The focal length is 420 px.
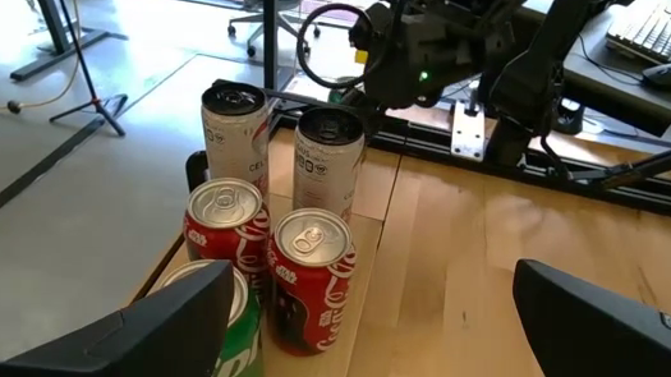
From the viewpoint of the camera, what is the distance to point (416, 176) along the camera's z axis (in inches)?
24.93

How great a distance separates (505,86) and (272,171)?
1.125 feet

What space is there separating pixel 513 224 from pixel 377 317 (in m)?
0.259

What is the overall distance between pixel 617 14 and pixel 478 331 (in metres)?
1.002

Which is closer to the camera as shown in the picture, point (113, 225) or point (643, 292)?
point (643, 292)

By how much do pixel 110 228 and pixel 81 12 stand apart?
2497 mm

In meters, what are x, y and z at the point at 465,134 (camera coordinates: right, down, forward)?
(0.220, -0.090, 0.703)

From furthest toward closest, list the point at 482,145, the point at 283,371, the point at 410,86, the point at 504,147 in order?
the point at 482,145, the point at 504,147, the point at 410,86, the point at 283,371

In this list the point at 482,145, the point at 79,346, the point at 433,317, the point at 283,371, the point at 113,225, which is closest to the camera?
the point at 79,346

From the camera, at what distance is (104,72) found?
2556 mm

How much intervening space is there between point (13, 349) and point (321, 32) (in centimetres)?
292.3

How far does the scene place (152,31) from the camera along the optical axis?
307.1 centimetres

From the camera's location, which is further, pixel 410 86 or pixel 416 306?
pixel 416 306

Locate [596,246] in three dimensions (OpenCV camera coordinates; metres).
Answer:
(0.353, 0.078, 0.557)

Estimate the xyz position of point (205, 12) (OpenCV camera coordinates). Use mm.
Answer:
(-1075, -1451, 3438)

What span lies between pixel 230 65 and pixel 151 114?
73.7 cm

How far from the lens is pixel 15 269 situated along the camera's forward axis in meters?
1.414

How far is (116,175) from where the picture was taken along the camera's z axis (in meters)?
1.837

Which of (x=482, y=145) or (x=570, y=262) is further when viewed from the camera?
(x=482, y=145)

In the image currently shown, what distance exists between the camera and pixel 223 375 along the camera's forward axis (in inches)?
9.91

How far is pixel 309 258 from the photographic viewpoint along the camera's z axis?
0.277 metres

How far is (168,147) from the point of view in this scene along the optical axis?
202.8 centimetres

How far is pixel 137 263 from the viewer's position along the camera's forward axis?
1.475m
